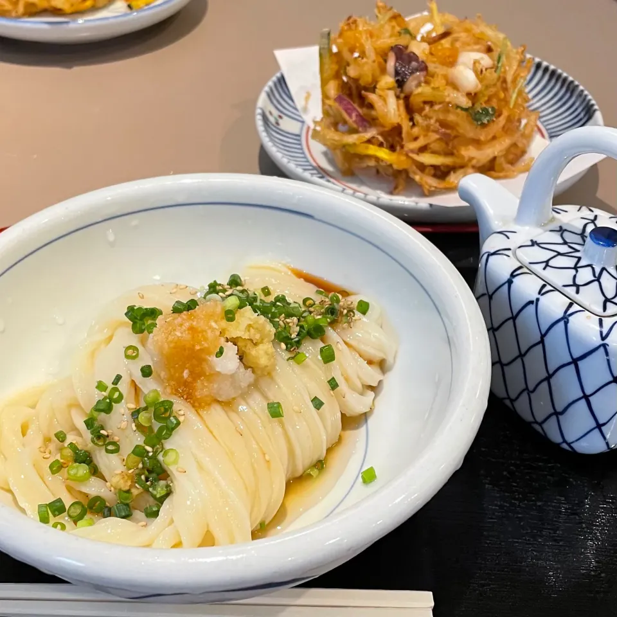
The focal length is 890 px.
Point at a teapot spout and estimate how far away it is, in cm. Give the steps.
Location: (488, 203)
Endpoints: (469, 175), (503, 226)
Apparent size = sqrt((503 - 469)^2 + (226 - 175)^2) = 61 px
True size ≈ 2.3 cm
Distance from the camera = focal length * true size / apparent size = 890 * 2.3 / 61 = 33.6 cm
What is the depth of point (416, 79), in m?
0.427
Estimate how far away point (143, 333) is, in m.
0.309
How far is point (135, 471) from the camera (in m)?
0.289
